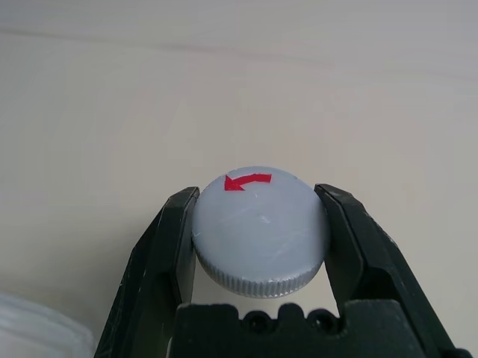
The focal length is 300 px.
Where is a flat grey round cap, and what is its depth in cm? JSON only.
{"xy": [260, 234], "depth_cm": 10.3}
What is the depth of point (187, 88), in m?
0.328
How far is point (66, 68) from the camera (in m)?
0.373
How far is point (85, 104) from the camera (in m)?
0.314
